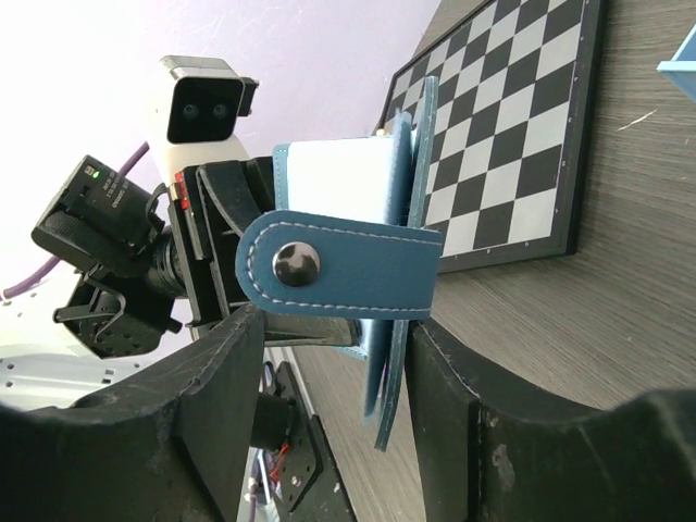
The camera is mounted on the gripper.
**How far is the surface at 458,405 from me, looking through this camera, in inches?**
3.0 in.

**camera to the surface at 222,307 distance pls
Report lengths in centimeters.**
25.7 cm.

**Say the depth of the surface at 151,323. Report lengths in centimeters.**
34.4 cm.

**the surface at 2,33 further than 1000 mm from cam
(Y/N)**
N.

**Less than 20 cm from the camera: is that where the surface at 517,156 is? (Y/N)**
N.

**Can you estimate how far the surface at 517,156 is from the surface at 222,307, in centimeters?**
24.9 cm.

